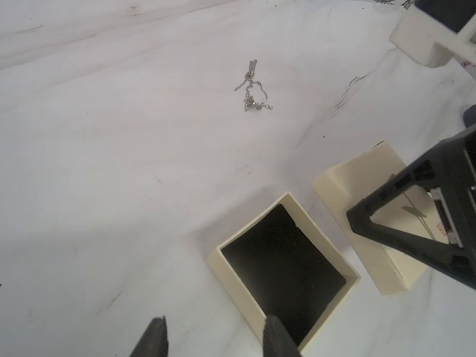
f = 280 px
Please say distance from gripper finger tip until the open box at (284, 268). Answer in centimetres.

The gap is 14.0 cm.

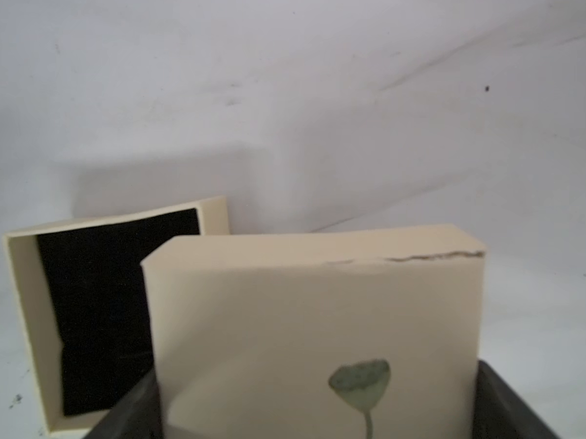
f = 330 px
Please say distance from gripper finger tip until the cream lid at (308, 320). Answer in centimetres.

The gap is 2.9 cm.

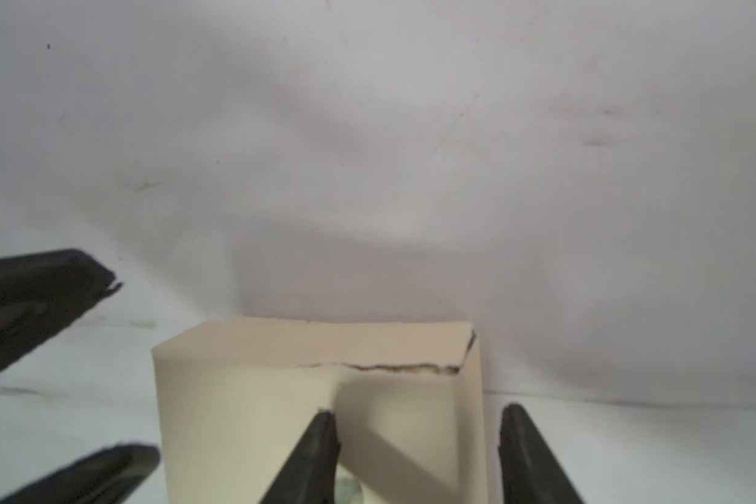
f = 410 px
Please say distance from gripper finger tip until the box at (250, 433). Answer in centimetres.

The gap is 4.2 cm.

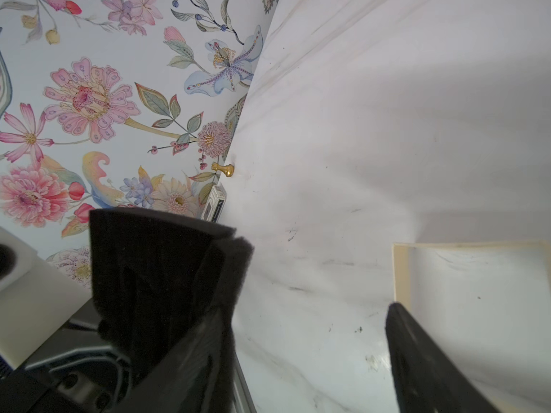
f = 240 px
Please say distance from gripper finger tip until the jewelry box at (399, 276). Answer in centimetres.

The gap is 14.1 cm.

